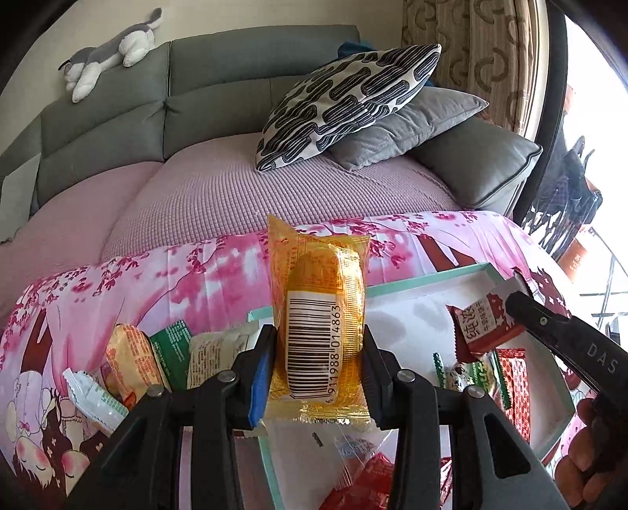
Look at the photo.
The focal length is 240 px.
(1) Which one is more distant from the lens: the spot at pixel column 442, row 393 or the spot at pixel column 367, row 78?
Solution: The spot at pixel column 367, row 78
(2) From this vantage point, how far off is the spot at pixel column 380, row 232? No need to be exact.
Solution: 31 cm
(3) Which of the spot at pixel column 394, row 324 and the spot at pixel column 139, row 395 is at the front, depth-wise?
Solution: The spot at pixel column 139, row 395
